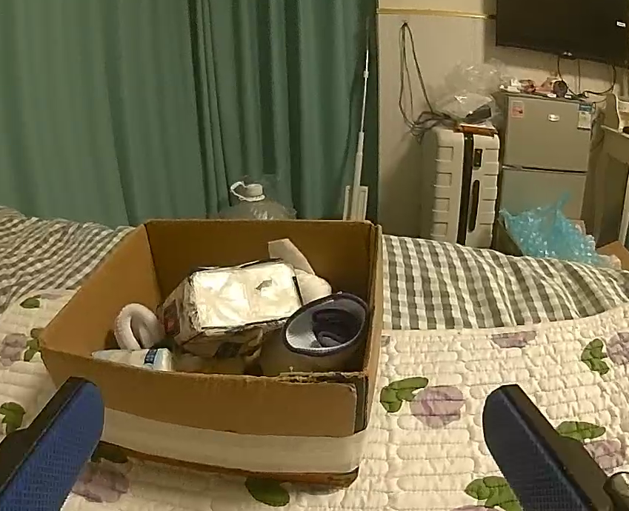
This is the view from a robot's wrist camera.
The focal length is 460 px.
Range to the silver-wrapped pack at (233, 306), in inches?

12.0 inches.

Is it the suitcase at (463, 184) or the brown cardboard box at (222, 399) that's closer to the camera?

The brown cardboard box.

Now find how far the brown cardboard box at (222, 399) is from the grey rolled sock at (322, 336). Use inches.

3.2 inches.

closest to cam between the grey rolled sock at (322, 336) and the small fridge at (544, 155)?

The grey rolled sock.

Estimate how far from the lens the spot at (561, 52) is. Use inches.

69.1 inches.

